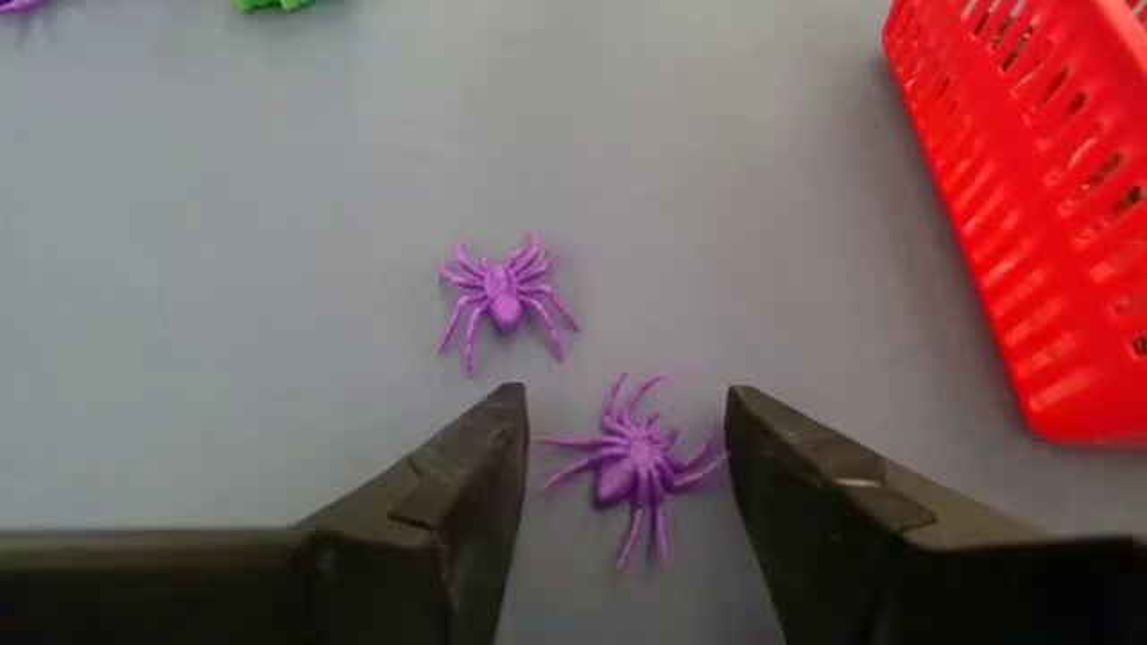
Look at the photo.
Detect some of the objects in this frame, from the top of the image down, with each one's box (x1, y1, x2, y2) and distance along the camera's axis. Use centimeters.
1. red plastic basket: [884, 0, 1147, 444]; 11.3 cm
2. purple toy spider: [439, 233, 579, 376]; 11.9 cm
3. purple toy spider: [539, 374, 728, 568]; 10.7 cm

